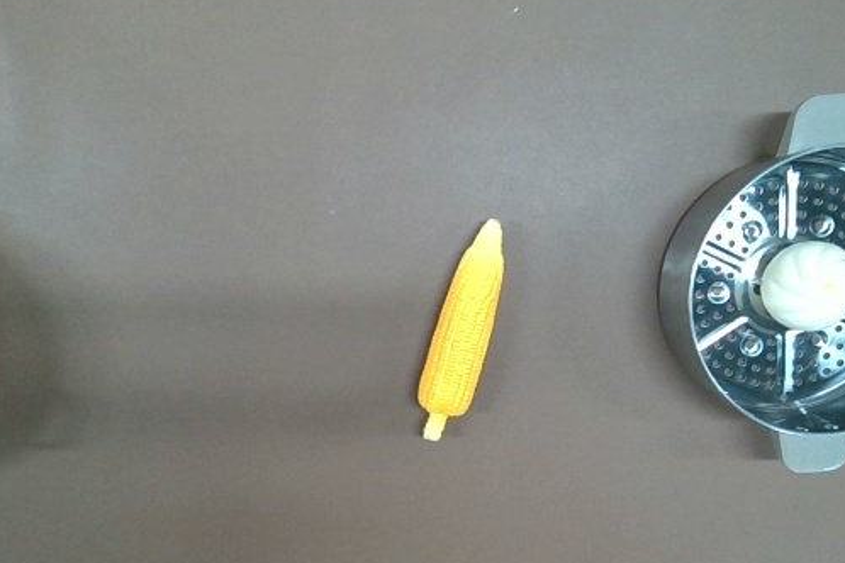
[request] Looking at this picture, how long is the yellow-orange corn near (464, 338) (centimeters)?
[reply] roughly 21.4cm
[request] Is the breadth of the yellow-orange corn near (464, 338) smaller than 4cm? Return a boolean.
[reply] false
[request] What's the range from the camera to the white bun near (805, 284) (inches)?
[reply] roughly 22.0in
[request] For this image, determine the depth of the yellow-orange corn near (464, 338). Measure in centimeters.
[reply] roughly 59.0cm
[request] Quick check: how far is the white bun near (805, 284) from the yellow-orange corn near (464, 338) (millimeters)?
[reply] roughly 296mm
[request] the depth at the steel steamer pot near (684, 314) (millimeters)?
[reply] roughly 549mm
